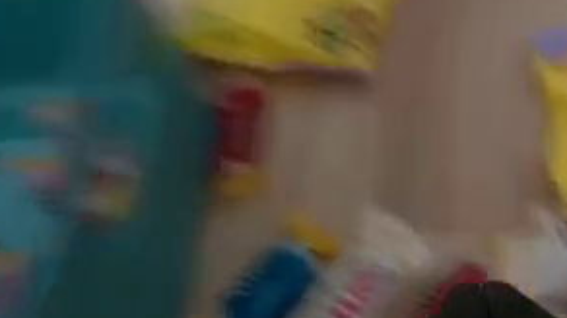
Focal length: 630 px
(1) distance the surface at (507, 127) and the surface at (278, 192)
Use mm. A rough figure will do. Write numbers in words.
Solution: seventy-eight millimetres
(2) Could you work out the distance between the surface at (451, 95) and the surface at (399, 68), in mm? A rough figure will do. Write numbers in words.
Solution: twenty-two millimetres
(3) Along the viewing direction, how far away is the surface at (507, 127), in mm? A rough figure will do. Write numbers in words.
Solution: one hundred ninety-four millimetres
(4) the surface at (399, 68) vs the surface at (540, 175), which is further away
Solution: the surface at (399, 68)
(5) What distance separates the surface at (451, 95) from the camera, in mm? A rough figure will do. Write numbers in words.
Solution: two hundred six millimetres
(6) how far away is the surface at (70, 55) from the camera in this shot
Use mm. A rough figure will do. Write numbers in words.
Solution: two hundred forty-four millimetres
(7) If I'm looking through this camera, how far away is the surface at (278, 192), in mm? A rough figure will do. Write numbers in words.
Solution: two hundred twelve millimetres
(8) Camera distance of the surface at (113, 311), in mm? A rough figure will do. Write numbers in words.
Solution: one hundred seventy-one millimetres
